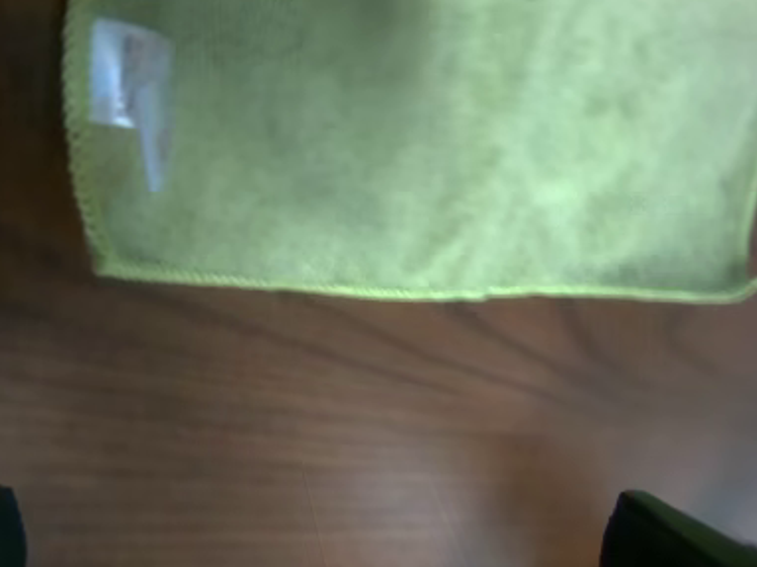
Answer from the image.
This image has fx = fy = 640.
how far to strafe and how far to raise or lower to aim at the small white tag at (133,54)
It needs 1.5 inches to the left and 2.3 inches up.

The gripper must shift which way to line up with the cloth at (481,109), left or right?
Right for the cloth at (481,109).

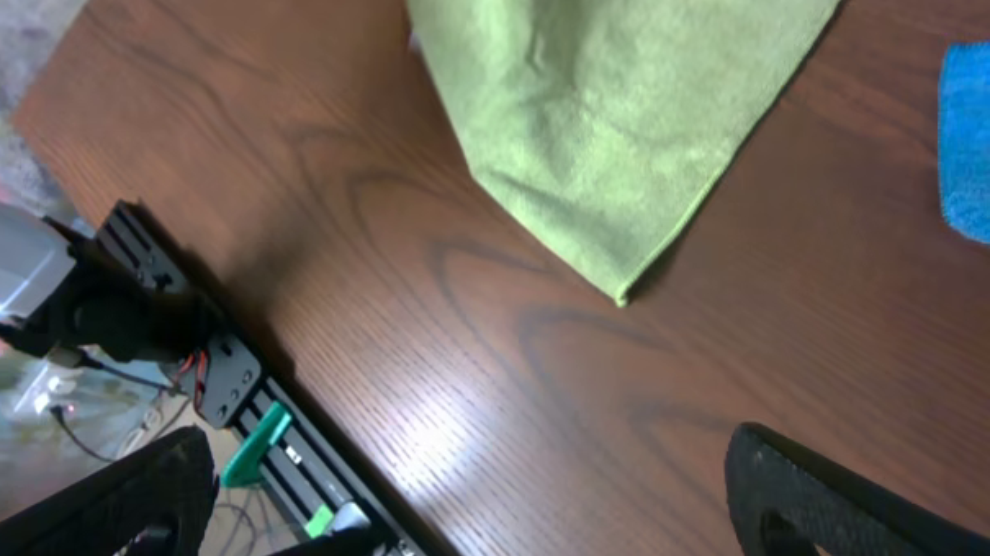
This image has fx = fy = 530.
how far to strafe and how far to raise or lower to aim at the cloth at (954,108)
It needs 11.2 inches to the right and 1.2 inches up.

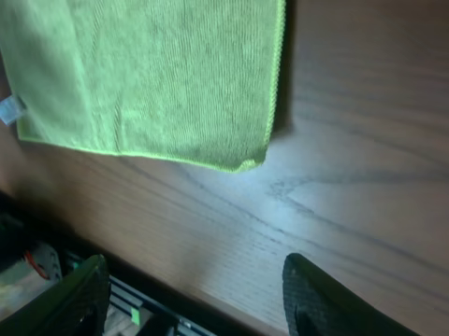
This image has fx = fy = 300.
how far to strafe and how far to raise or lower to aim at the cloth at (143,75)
It needs 1.5 inches to the left and 1.5 inches up.

